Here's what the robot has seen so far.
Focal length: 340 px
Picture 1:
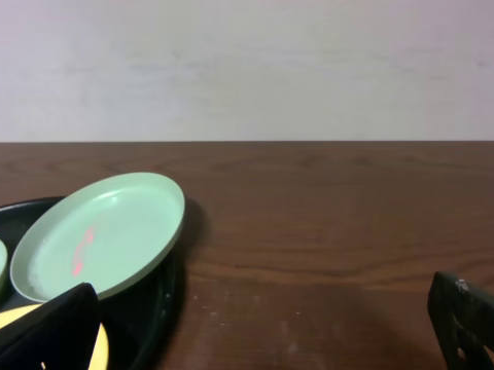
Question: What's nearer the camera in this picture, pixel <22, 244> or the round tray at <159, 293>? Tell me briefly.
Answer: The round tray at <159, 293> is nearer.

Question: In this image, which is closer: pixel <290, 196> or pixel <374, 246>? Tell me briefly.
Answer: Pixel <374, 246>.

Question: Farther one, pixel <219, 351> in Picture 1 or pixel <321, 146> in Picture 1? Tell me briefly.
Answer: Pixel <321, 146> in Picture 1 is deeper.

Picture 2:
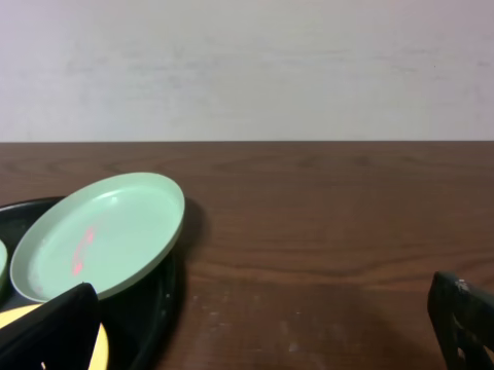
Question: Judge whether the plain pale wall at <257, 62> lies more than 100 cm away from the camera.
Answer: no

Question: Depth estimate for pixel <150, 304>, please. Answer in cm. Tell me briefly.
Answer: Approximately 30.3 cm.

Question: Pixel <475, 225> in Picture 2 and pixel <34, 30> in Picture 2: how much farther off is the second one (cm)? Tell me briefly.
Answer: Looks like 19.5 cm.

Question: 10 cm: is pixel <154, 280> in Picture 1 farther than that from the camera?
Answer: yes

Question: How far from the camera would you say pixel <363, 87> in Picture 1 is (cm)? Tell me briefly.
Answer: It's roughly 55.5 cm from the lens.

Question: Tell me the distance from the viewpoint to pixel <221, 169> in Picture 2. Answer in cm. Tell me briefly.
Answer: Somewhere near 53.7 cm.

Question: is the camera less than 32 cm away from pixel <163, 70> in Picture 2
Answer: no

